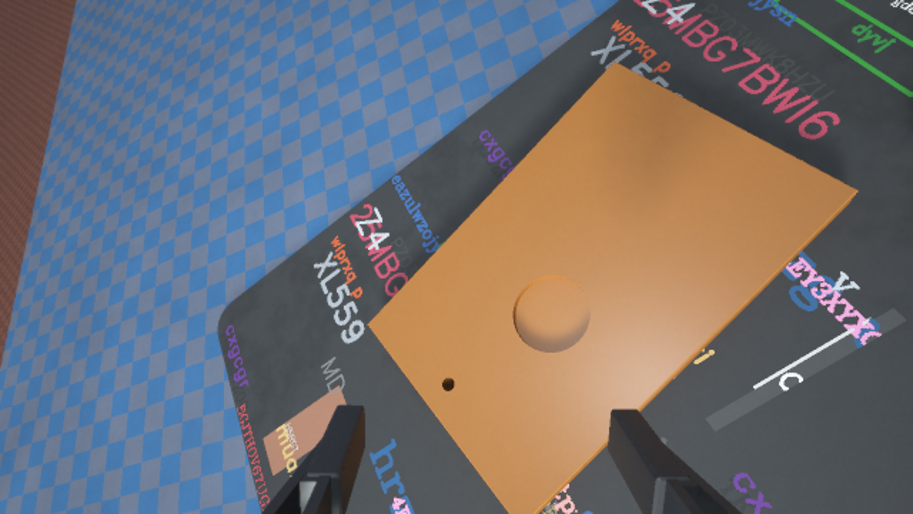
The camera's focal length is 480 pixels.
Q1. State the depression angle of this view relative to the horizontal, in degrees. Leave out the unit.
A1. 60

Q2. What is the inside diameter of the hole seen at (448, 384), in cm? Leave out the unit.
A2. 0.6

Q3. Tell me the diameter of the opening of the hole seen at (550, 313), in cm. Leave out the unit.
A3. 3.1

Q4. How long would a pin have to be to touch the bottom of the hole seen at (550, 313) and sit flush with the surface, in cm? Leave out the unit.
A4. 0.4

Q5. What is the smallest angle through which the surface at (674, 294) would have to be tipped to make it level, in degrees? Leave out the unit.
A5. 0

